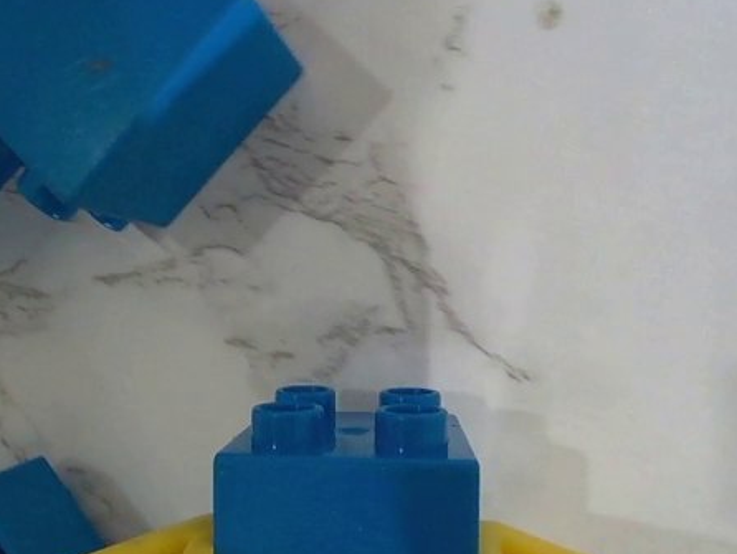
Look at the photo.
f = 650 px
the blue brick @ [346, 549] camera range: 7 cm
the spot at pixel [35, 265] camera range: 12 cm
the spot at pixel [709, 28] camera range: 11 cm
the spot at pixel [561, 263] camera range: 11 cm
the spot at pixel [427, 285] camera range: 11 cm
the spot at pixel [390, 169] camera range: 11 cm
